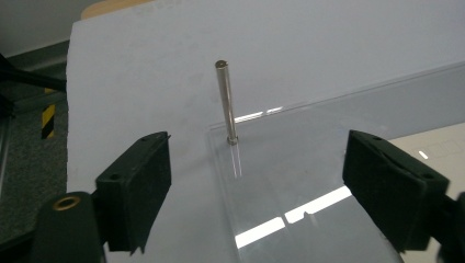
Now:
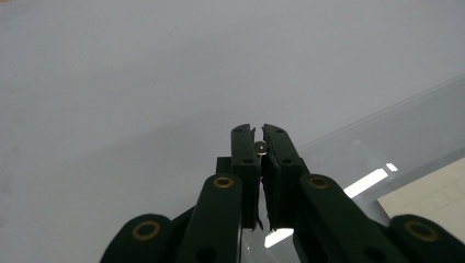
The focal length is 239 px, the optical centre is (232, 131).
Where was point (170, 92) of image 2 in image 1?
[314, 27]
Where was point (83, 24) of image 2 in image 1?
out of view
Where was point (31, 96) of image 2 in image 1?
[218, 34]
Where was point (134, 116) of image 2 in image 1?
[292, 40]
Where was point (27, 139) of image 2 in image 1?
[224, 54]
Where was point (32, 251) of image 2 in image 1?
[248, 108]
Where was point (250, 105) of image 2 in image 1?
[376, 31]
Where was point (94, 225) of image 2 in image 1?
[285, 95]
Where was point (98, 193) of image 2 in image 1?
[282, 79]
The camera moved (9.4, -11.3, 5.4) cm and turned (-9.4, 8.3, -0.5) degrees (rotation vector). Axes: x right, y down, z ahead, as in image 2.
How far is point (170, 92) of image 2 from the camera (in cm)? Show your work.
Same point in image 1: (314, 27)
Lens distortion: small
With the camera's turn undone = (314, 27) rotated by (9.4, -8.3, 0.5) degrees = (283, -18)
Disparity in x = 283 − 170 = 113 px
Pixels from centre = 283 − 232 = 51 px
Depth = (focal length × move right − pixels from centre × move ahead) ÷ disparity = (239 × 9.4 − 51 × 5.4) ÷ 113 = (2246.6 − 275.4) ÷ 113 = 1971.2 ÷ 113 = 17.4 cm
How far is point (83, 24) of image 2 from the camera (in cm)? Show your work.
Same point in image 1: out of view, so can't triangulate
Estimated depth ≈ 19.3 cm
